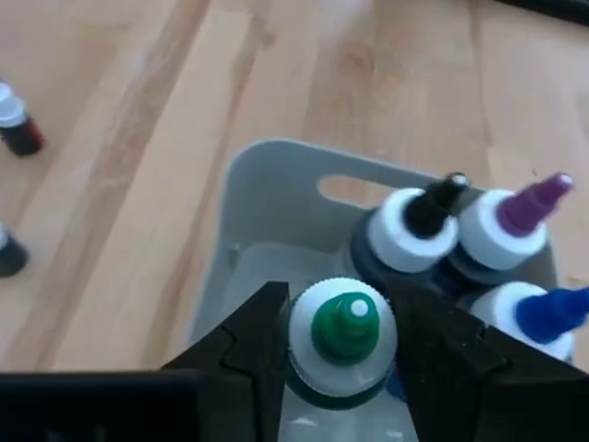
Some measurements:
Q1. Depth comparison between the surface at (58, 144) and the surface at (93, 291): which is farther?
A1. the surface at (58, 144)

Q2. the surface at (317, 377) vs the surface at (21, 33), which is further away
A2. the surface at (21, 33)

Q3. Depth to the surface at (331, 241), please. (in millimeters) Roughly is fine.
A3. 218 millimeters

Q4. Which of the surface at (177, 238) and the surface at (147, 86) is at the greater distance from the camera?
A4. the surface at (147, 86)

